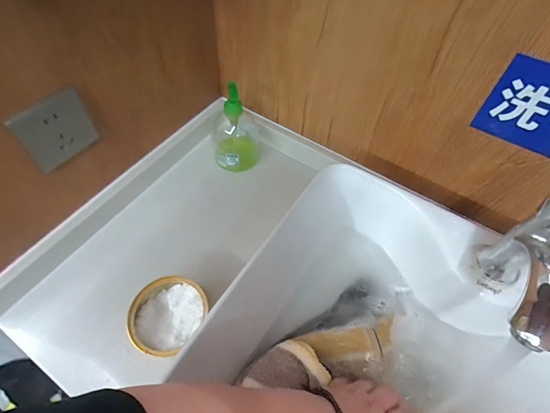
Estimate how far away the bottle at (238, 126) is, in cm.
57.8
